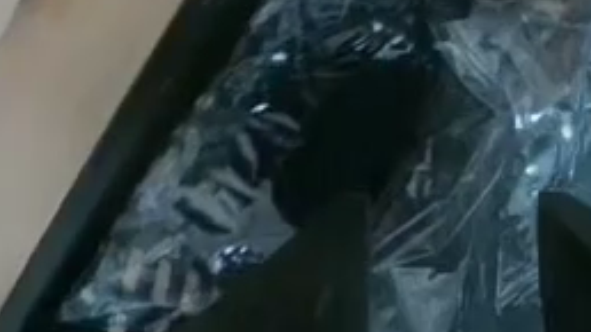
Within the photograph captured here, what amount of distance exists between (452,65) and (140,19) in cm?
7.4

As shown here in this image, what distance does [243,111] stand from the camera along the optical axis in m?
0.130

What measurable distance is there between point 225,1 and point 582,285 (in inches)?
2.60

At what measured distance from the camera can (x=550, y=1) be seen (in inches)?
4.70

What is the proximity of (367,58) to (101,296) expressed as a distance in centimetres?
6.6

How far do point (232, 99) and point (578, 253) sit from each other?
66 millimetres

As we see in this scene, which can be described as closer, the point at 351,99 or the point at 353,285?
the point at 353,285

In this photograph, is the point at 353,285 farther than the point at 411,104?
No

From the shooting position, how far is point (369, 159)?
0.133 meters

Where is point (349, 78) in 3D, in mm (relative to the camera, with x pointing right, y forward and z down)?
(10, 128, -15)

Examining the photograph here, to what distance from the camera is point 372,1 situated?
0.123 metres

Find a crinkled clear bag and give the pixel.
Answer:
[344,122]

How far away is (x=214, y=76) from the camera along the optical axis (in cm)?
12.6

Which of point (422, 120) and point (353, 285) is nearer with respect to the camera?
point (353, 285)

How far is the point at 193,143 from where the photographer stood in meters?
0.132

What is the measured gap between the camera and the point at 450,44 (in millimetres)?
125

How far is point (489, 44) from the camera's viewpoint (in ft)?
0.403

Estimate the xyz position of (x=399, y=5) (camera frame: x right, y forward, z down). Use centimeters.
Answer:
(1.8, 12.4, -2.7)
